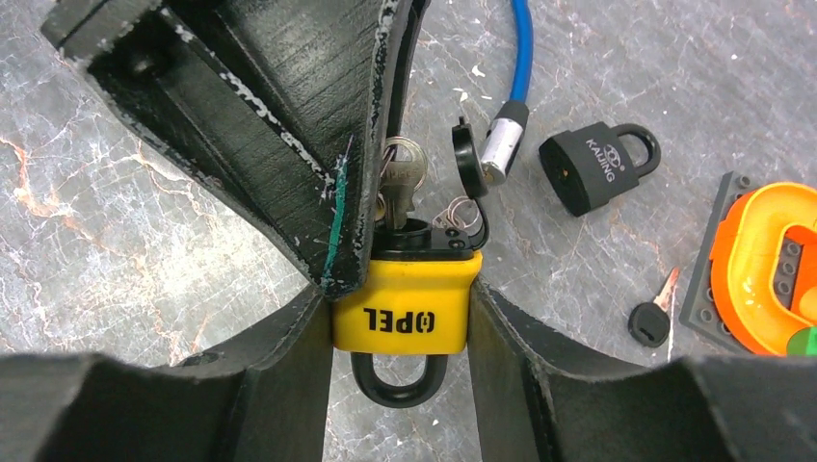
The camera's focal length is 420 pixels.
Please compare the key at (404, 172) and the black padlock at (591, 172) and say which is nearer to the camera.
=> Pretty sure it's the key.
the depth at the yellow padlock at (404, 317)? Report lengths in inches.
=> Approximately 5.0 in.
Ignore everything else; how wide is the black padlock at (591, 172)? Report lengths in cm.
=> Maybe 5.0 cm.
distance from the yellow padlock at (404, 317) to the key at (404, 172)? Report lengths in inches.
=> It comes to 1.7 in.
